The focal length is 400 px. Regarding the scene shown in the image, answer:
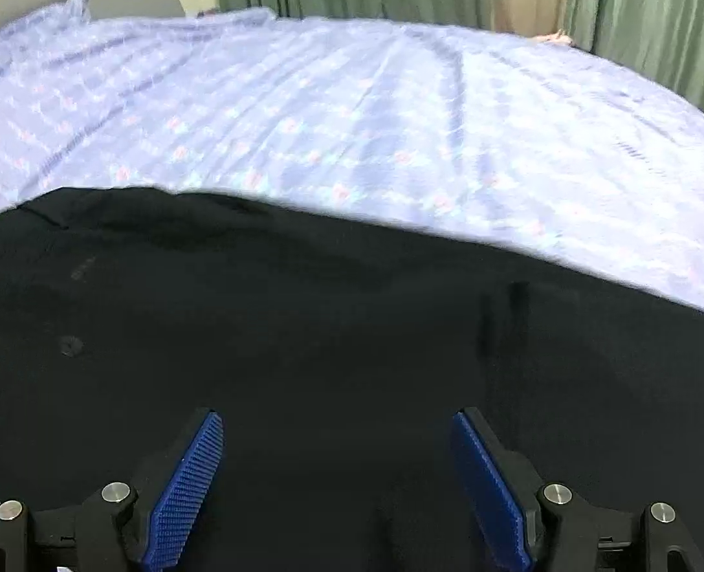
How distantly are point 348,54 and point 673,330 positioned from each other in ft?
2.140

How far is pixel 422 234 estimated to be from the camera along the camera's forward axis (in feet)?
0.887

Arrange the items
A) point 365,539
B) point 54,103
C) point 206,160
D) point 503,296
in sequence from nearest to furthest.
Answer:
point 365,539 < point 503,296 < point 206,160 < point 54,103

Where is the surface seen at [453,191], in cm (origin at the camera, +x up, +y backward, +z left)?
(8.2, -33.2, -8.8)

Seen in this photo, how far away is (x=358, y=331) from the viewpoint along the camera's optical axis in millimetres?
221

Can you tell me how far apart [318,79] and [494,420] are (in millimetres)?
515

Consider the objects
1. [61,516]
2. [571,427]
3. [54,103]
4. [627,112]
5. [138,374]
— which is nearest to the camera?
[61,516]

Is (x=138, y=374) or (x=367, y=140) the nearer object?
(x=138, y=374)

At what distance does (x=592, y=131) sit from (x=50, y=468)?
0.658m

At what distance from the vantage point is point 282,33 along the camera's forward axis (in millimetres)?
825

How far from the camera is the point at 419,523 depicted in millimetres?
150

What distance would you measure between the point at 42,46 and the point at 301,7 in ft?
4.791

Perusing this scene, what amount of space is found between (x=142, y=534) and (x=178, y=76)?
762 mm

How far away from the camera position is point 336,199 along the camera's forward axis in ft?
1.069

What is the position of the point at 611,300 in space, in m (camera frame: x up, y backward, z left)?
(-0.008, -0.234, -0.180)

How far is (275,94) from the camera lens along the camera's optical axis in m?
0.493

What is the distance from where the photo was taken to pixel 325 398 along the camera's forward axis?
0.195m

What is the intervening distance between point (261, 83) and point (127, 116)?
0.699ft

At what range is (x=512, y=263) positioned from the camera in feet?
0.832

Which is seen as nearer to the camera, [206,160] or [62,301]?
[62,301]

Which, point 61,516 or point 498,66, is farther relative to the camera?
point 498,66

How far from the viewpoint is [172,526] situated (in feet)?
0.215

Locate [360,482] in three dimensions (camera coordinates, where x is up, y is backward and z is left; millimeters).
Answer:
(-88, -165, -4)
